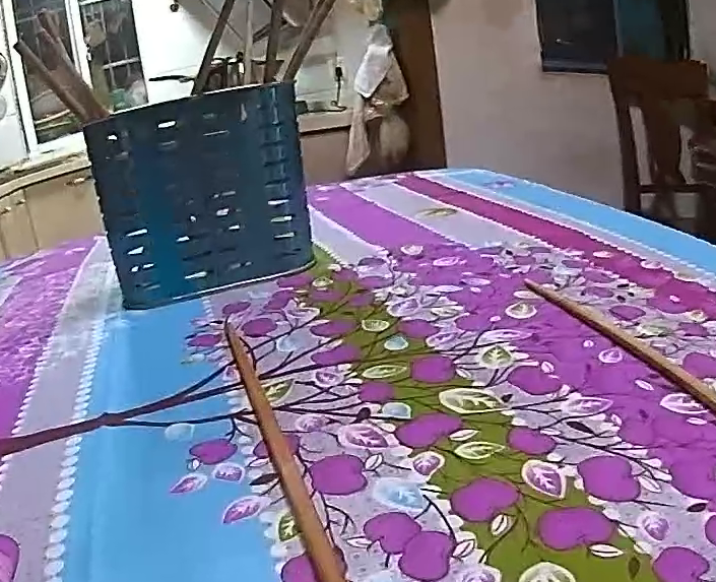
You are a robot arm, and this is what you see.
[INFO] depth at point x=241, y=532: 0.192 meters.
[INFO] depth at the blue slotted utensil holder at x=202, y=207: 0.424 meters.
[INFO] depth at point x=688, y=351: 0.285 meters.
[INFO] depth at point x=50, y=530: 0.202 meters.
[INFO] depth at point x=689, y=303: 0.345 meters.
[INFO] depth at point x=564, y=495: 0.193 meters.
